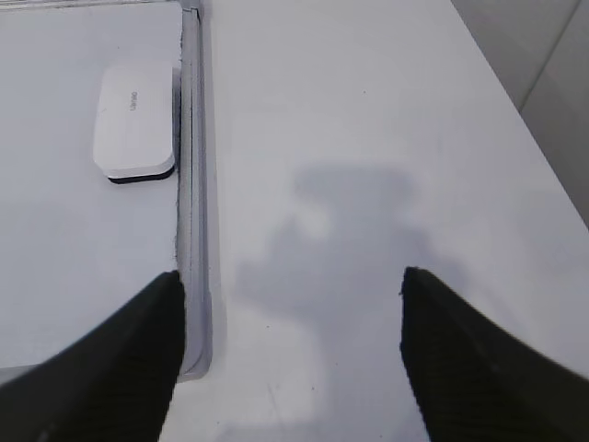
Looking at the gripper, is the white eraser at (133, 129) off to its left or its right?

Left.

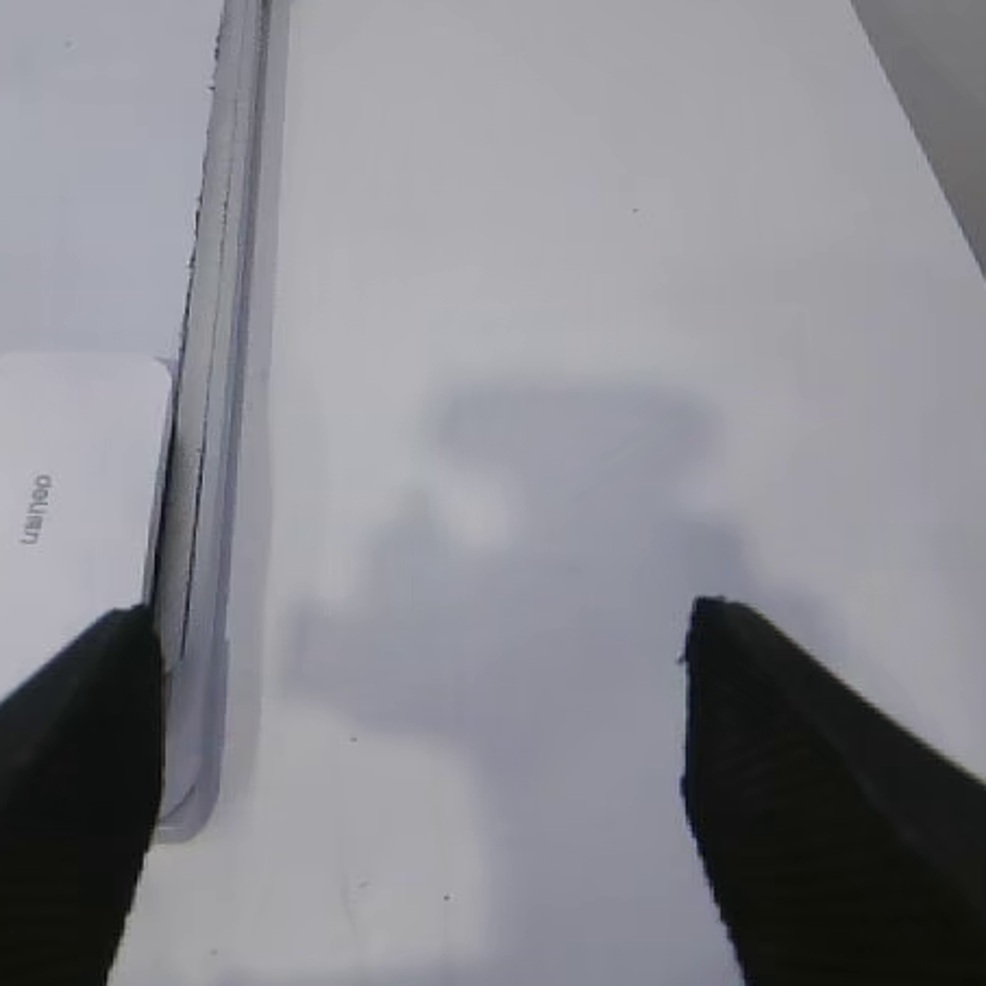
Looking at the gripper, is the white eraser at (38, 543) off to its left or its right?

Left.

